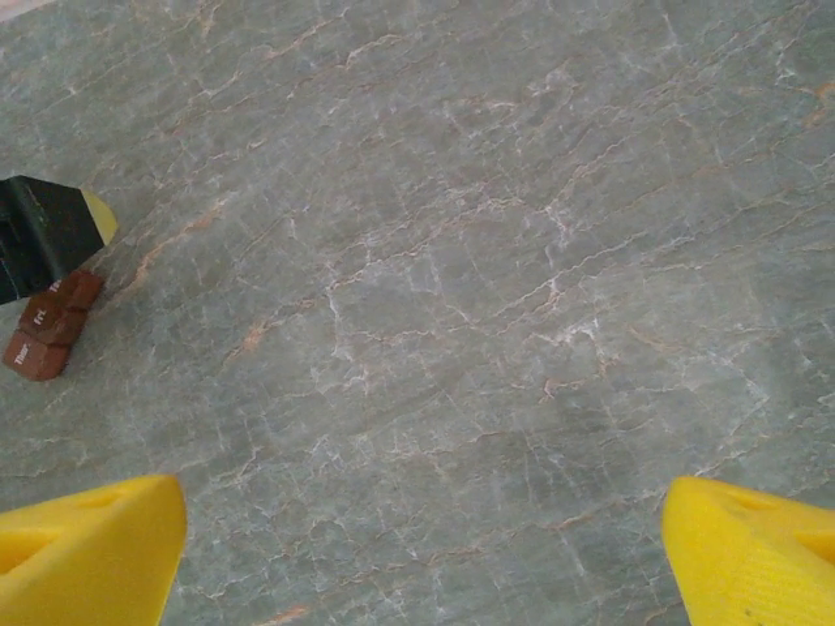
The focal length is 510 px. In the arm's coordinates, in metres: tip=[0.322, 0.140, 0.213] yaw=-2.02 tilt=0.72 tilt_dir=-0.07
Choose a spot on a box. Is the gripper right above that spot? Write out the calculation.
Box: pixel (47, 326)
Spot straight below the gripper: (536, 444)
Error right in the image ≈ -0.337 m
Error up in the image ≈ 0.078 m
Image right, in the arm's axes = (cos(yaw), sin(yaw)) = (cos(-2.02), sin(-2.02)) = (-0.434, -0.901)
Image up, in the arm's axes = (-sin(yaw), cos(yaw)) = (0.901, -0.434)
Move = error right * image right + error up * image up = -0.337 * (-0.434, -0.901) + 0.078 * (0.901, -0.434) = (0.217, 0.270) m
Goal = tip + move = (0.322, 0.140) + (0.217, 0.270) = (0.539, 0.410) m
Distance to move = sqrt(0.217^2 + 0.270^2) = 0.346 m
Lined up (within 0.02 m)? 0.346 >= 0.02, so no
